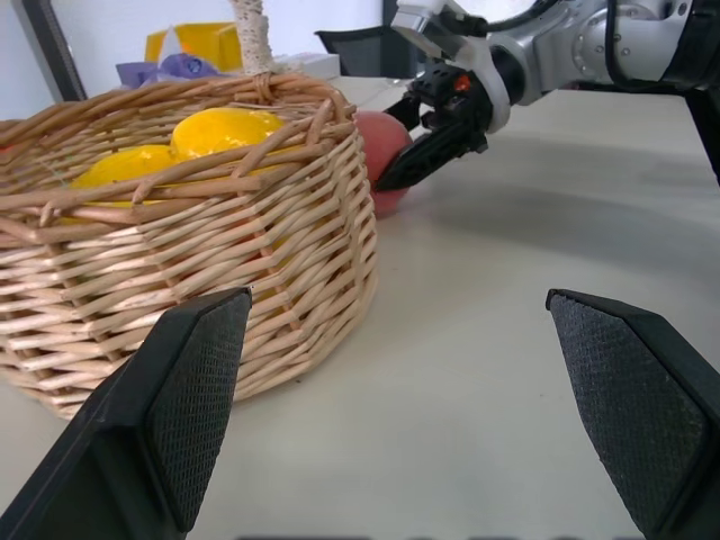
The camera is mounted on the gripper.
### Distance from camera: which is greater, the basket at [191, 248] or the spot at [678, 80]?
spot at [678, 80]

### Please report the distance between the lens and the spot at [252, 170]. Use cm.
15.4

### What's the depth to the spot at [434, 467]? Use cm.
16.4

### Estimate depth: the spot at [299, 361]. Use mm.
199

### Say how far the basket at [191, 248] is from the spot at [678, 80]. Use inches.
11.4

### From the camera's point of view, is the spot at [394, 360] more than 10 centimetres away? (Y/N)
Y.

